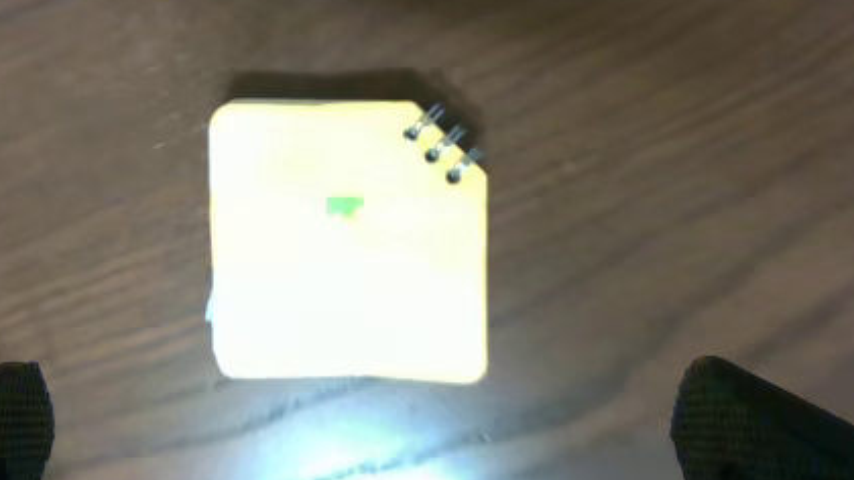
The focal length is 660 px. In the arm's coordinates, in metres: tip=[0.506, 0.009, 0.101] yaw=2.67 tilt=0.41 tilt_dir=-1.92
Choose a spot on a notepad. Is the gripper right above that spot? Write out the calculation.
Notepad: at (348, 186)
Spot straight below the gripper: (377, 286)
Offset right in the picture ≈ -0.008 m
Offset up in the picture ≈ 0.029 m
Picture right, in the arm's axes = (cos(yaw), sin(yaw)) = (cos(2.67), sin(2.67)) = (-0.891, 0.454)
Picture up, in the arm's axes = (-sin(yaw), cos(yaw)) = (-0.454, -0.891)
Move = offset right × picture right + offset up × picture up = -0.008 × (-0.891, 0.454) + 0.029 × (-0.454, -0.891) = (-0.006, -0.029) m
Target = tip + move = (0.506, 0.009) + (-0.006, -0.029) = (0.500, -0.020) m
Length of the move = √((-0.006)² + (-0.029)²) = 0.030 m
Lined up (within 0.02 m)? 0.030 ≥ 0.02, so no
